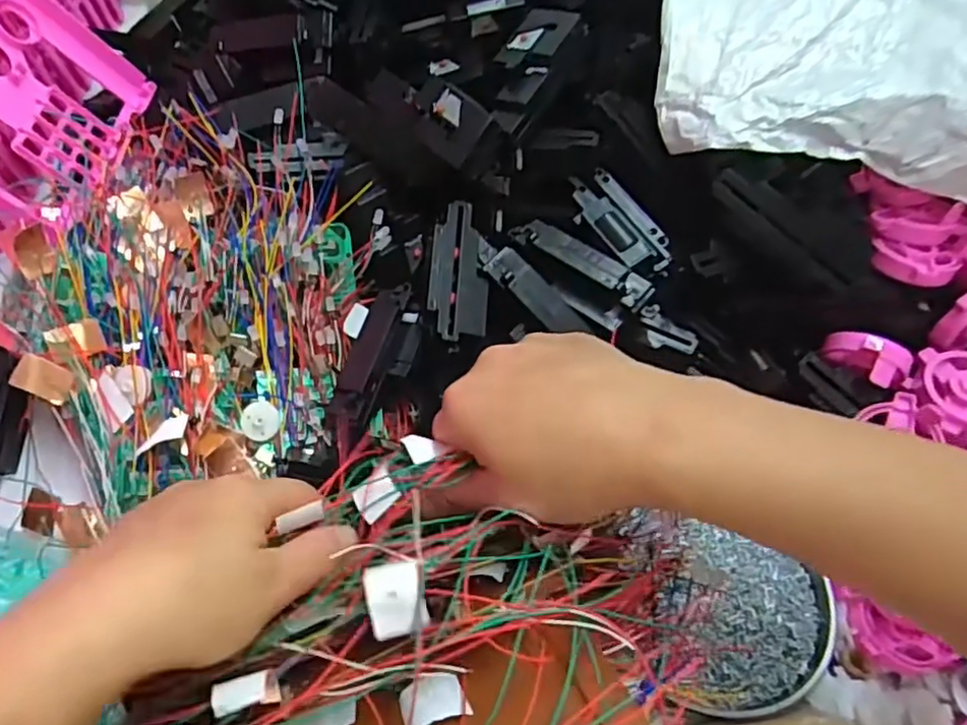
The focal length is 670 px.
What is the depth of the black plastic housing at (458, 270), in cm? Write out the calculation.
Edge pixels: (456, 200), (455, 341)
Physical size: about 8.8 cm
Size in pixels = sqrt((456 - 455)^2 + (341 - 200)^2) = 141 px
Distance = focal length * physical size / size in pixels = 670 * 8.8 / 141 = 41.8 cm
